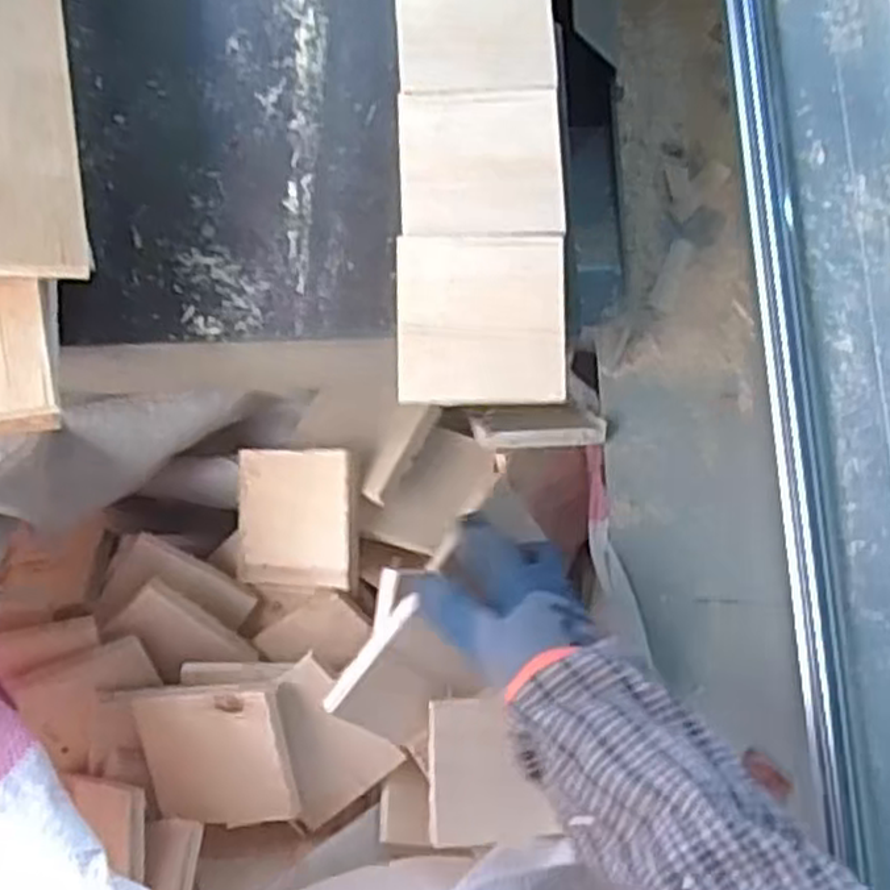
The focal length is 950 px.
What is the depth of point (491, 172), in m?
0.535
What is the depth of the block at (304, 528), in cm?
63.3
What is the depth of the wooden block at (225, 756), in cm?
59.4
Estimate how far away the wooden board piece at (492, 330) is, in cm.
52.1
